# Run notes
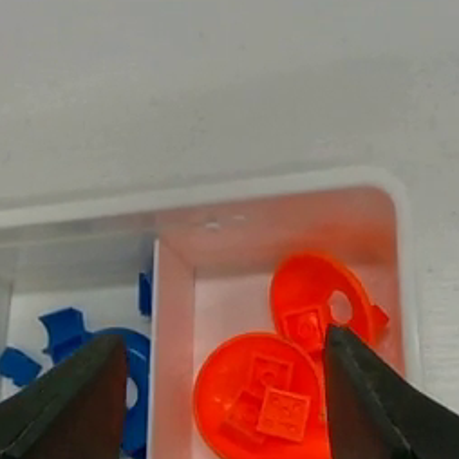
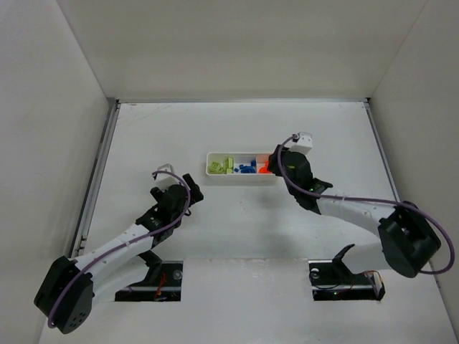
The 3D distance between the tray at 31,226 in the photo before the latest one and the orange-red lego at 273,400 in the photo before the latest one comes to 105 millimeters.
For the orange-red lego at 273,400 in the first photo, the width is 16 millimeters.
